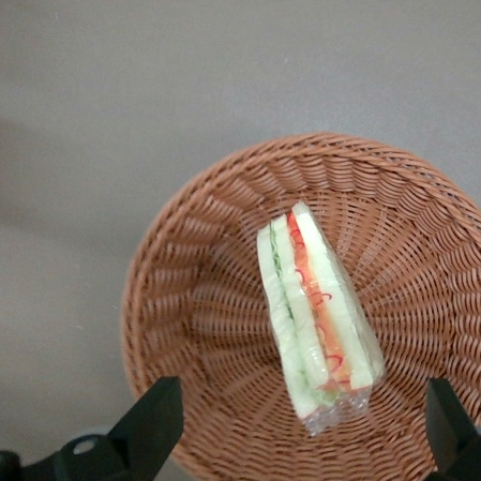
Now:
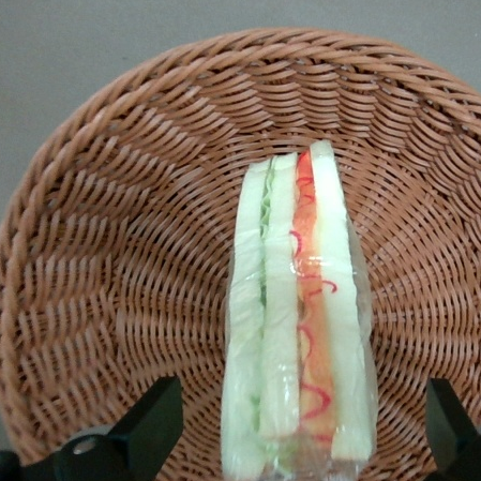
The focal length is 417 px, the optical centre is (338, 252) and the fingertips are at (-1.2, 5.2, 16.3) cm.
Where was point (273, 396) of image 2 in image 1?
[310, 365]
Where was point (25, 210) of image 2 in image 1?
[139, 272]
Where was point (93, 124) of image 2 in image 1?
[177, 214]
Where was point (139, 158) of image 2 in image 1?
[201, 230]
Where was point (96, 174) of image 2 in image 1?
[179, 243]
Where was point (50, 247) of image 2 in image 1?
[156, 292]
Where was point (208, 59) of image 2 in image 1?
[243, 162]
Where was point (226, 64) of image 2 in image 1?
[254, 164]
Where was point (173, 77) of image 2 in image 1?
[223, 177]
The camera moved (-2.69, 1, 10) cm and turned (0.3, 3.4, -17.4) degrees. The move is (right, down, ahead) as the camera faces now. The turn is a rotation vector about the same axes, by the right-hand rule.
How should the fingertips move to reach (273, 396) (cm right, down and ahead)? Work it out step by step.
Same point in image 1: (310, 365)
Lens distortion: small
Without the rotation = (310, 365) rotated by (-0.3, -3.4, 17.4) degrees = (252, 351)
Parallax in y = 351 − 396 = -45 px
Pixels from centre = 351 − 252 = 99 px
Depth = (focal length × move down − pixels from centre × move ahead) / parallax = (417 × 1 − 99 × 10) / (-45) = (417 − 990) / (-45) = -573 / (-45) = 12.7 cm
Right of the camera = (x − centre x) × depth / focal length = (273 − 338) × 12.7 / 417 = -2.0 cm
Down from the camera = (y − centre y) × depth / focal length = (396 − 252) × 12.7 / 417 = 4.4 cm
From the fingertips = (right, down, depth) − fingertips = (-2.0, 4.4, 12.7) − (-1.2, 5.2, 16.3) = (-0.8, -0.8, -3.6) cm
If I closed now, would that point be between the fingertips? maybe
